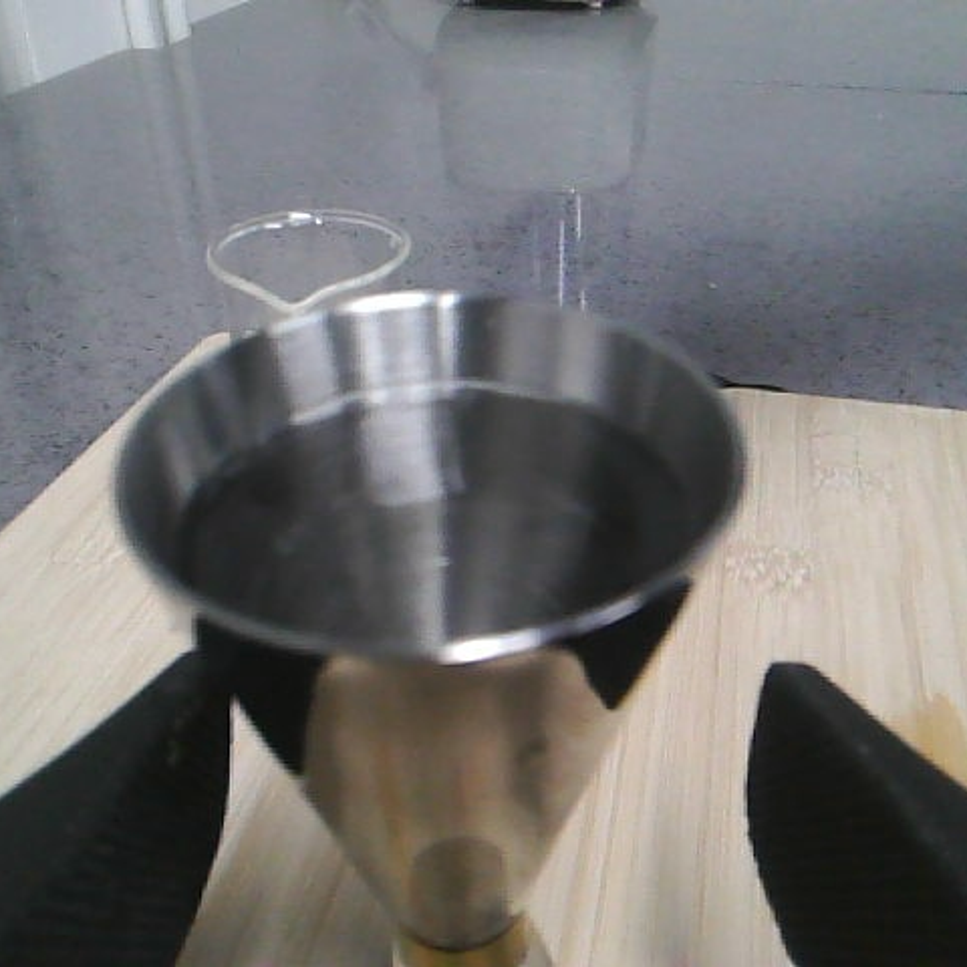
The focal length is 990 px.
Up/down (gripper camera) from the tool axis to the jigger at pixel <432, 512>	up
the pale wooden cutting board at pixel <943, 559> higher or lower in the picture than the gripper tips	higher
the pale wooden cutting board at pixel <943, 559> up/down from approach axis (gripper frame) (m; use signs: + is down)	0.037
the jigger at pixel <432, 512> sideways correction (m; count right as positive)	-0.006
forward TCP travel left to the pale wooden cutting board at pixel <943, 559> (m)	0.114
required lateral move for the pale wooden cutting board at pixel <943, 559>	right
